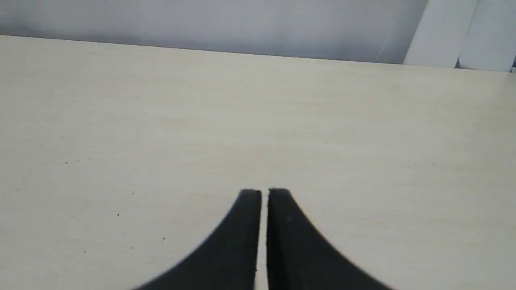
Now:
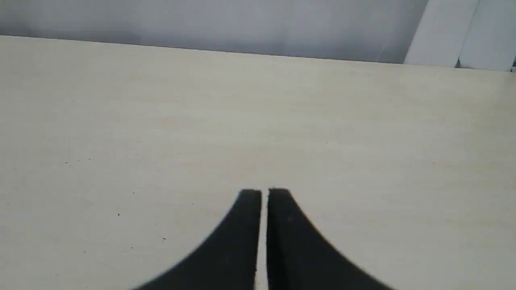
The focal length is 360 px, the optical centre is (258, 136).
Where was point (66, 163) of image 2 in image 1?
[65, 164]
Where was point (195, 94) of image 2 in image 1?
[194, 95]
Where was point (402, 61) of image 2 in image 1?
[402, 61]
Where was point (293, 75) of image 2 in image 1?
[293, 75]
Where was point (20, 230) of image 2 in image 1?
[18, 231]
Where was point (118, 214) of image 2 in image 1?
[117, 215]
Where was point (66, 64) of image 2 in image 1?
[65, 64]
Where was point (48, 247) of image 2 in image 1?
[47, 248]
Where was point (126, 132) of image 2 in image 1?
[125, 133]
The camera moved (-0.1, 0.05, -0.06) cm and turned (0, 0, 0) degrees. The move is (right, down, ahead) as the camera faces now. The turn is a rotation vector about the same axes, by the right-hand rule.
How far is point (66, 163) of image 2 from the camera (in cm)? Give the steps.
In image 1: (65, 164)
Lens distortion: small
Corrected for the turn = (65, 164) rotated by (0, 0, 0) degrees = (65, 164)
Shift in x = 65 − 66 = -1 px, too small to triangulate
Depth by eye ≈ 39.1 cm
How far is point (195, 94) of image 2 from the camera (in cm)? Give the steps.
In image 1: (194, 95)
Lens distortion: small
Corrected for the turn = (194, 95) rotated by (0, 0, 0) degrees = (194, 95)
Shift in x = 194 − 195 = -1 px, too small to triangulate
Depth by eye ≈ 54.2 cm
